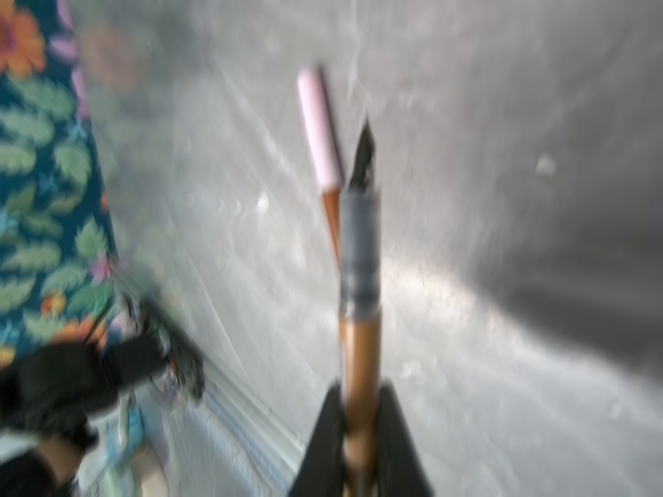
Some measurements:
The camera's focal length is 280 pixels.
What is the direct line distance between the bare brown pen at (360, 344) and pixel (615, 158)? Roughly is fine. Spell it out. Ten centimetres.
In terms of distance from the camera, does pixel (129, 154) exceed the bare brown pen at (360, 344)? Yes.
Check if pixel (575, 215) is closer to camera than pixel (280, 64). Yes.
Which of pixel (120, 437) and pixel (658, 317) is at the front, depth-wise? Pixel (658, 317).
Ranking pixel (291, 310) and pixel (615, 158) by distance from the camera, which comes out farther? Pixel (291, 310).
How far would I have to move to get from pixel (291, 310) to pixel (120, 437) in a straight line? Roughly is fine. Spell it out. Seventy-five centimetres.
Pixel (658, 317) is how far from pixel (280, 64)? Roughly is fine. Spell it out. Twenty-one centimetres.
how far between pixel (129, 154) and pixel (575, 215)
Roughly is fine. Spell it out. Forty-nine centimetres.
